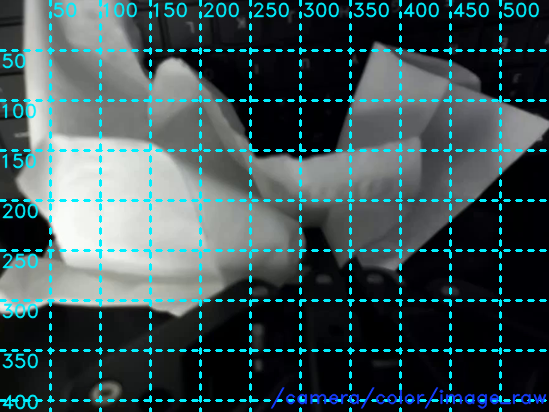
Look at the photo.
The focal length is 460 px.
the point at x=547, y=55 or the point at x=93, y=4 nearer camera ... point at x=93, y=4
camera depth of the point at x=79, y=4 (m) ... 0.152
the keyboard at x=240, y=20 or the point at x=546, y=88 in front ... keyboard at x=240, y=20
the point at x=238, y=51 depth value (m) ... 0.174
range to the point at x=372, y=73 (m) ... 0.172
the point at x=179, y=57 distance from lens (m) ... 0.173
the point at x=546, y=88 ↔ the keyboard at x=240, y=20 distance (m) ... 0.126
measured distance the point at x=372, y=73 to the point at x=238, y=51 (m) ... 0.050
